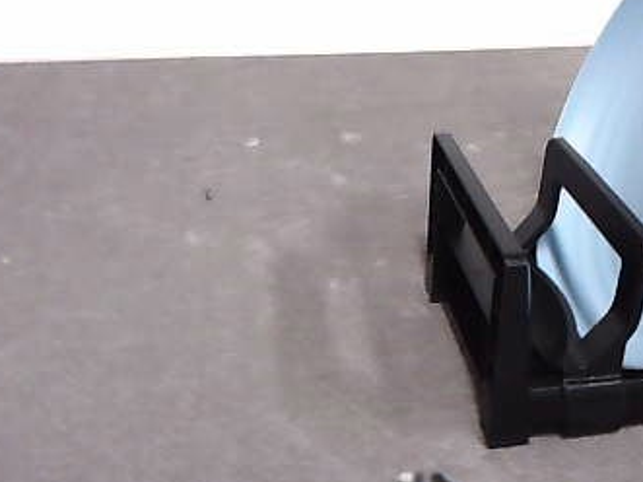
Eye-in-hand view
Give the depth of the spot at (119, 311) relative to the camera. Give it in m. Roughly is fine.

About 0.40 m.

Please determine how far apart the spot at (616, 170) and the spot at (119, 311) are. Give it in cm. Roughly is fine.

It's about 23 cm.

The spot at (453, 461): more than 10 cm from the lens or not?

Yep

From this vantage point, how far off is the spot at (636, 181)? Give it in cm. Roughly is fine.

Roughly 39 cm.

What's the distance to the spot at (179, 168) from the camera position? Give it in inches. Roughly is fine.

Somewhere near 22 in.

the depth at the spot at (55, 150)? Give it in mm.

Estimated at 579 mm.

